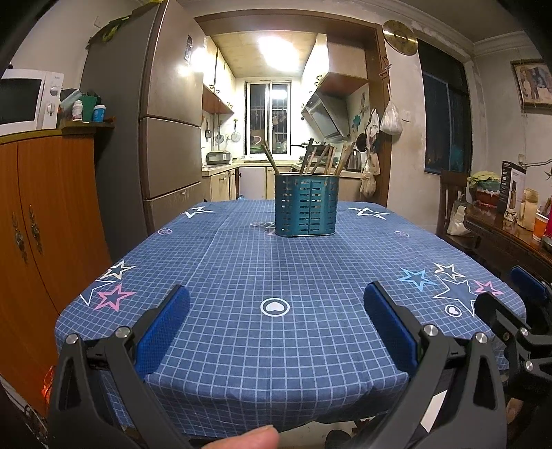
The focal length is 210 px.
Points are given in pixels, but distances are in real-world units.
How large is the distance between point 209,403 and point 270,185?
3071mm

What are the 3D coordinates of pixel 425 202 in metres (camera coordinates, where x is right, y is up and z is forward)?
(1.241, 0.218, 1.450)

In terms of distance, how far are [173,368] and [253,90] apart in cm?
387.4

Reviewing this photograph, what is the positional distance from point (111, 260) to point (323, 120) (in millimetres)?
2588

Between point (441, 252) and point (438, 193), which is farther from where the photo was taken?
point (438, 193)

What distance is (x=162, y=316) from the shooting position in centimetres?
8.2

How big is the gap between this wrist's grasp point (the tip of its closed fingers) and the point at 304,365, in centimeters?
10.3

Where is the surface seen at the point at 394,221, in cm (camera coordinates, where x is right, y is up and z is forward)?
(37.3, 2.3, 60.2)

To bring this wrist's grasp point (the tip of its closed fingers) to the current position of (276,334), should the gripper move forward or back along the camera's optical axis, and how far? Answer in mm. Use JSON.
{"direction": "forward", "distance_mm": 79}

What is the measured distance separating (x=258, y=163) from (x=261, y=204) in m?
2.47

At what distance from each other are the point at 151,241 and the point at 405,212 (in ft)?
5.54

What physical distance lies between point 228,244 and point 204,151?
2958 mm

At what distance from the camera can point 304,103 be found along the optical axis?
2653 millimetres

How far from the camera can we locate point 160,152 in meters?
0.78

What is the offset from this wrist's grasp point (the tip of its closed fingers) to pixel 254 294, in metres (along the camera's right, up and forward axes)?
(-0.031, -0.055, 0.150)

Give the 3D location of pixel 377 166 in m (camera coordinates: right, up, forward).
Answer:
(0.755, 0.459, 1.417)

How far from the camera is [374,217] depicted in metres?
0.65

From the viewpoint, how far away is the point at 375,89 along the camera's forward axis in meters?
1.28

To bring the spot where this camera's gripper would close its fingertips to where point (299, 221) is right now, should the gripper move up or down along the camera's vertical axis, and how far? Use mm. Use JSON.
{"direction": "up", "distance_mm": 49}

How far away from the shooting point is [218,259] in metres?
0.38

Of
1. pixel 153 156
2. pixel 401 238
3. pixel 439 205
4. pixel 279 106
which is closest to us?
pixel 401 238

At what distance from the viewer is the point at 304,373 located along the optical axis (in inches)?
6.22

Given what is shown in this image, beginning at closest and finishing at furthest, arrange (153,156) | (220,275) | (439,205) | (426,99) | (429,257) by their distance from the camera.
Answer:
(220,275) → (429,257) → (153,156) → (426,99) → (439,205)

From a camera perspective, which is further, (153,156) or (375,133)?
(375,133)

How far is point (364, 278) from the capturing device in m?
0.31

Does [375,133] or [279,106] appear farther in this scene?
[279,106]

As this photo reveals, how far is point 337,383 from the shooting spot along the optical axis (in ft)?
0.47
